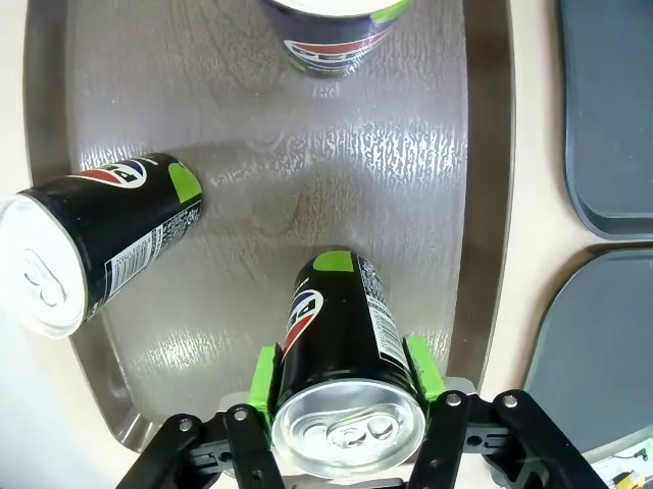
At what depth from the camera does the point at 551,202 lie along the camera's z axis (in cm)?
21.1

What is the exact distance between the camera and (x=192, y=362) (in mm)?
245

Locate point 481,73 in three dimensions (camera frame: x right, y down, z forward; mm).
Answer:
(82, -106, 176)

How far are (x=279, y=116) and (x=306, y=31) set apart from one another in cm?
10.2

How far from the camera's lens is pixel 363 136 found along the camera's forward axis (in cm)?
19.3

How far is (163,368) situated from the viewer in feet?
0.81

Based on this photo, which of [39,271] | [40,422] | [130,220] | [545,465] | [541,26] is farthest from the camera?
[40,422]

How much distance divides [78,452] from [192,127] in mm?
375

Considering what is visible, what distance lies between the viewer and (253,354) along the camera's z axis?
0.797ft

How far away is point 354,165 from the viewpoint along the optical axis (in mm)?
199

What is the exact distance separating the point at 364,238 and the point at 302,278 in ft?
0.16

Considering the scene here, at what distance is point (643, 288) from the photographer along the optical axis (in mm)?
237

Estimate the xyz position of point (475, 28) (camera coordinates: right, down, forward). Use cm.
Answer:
(8.0, -13.3, 16.8)

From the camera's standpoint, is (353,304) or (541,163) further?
(541,163)

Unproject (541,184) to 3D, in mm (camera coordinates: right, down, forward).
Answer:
(133, -50, 207)

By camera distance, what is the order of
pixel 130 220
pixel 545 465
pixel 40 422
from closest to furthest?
pixel 545 465
pixel 130 220
pixel 40 422

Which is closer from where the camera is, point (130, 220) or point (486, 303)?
point (130, 220)

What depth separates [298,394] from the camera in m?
0.10

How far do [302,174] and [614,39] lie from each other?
0.24 m

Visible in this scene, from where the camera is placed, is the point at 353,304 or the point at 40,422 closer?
the point at 353,304

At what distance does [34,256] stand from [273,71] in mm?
148

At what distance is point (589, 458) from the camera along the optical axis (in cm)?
32.0

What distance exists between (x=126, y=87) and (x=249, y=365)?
199 mm
